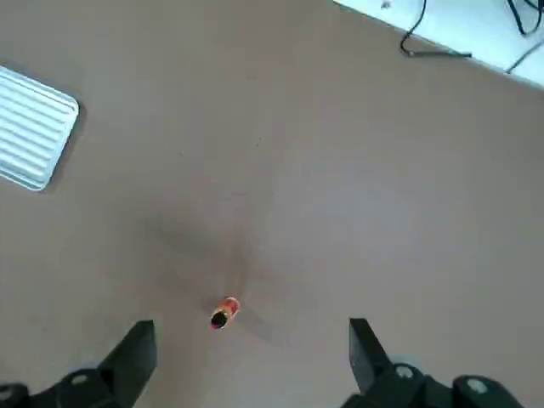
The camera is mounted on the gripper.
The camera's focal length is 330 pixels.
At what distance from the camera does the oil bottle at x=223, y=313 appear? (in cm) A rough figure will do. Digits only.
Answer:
52
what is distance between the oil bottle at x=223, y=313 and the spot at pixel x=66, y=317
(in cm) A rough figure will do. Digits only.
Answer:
35
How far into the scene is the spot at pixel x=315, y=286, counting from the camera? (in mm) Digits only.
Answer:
594
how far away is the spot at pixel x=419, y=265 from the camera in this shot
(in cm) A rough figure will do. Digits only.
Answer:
58
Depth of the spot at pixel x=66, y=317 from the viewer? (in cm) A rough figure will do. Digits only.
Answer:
64
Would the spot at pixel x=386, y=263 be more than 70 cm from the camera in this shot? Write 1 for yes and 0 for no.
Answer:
0
